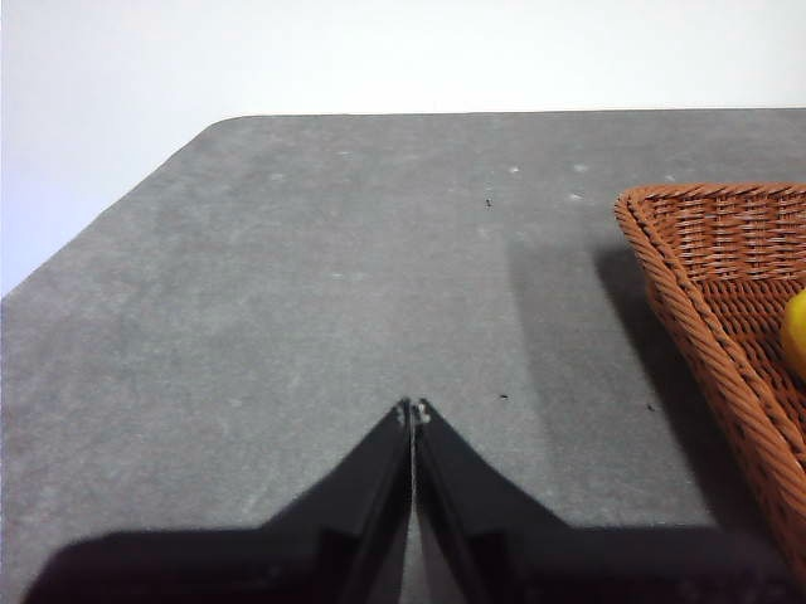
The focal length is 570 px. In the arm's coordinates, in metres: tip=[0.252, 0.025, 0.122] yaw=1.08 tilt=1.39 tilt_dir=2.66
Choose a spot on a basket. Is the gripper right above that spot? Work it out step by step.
Basket: pixel (720, 248)
Where the gripper would land: below the picture
Offset right in the picture ~ 0.193 m
Offset up in the picture ~ 0.231 m
Picture right, in the arm's axes = (cos(yaw), sin(yaw)) = (cos(1.08), sin(1.08)) = (0.471, 0.882)
Picture up, in the arm's axes = (-sin(yaw), cos(yaw)) = (-0.882, 0.471)
Move = offset right * picture right + offset up * picture up = 0.193 * (0.471, 0.882) + 0.231 * (-0.882, 0.471) = (-0.113, 0.279) m
Target = tip + move = (0.252, 0.025) + (-0.113, 0.279) = (0.139, 0.304) m
Length of the move = sqrt((-0.113)**2 + 0.279**2) = 0.301 m
Lined up (within 0.02 m)? 0.301 >= 0.02, so no
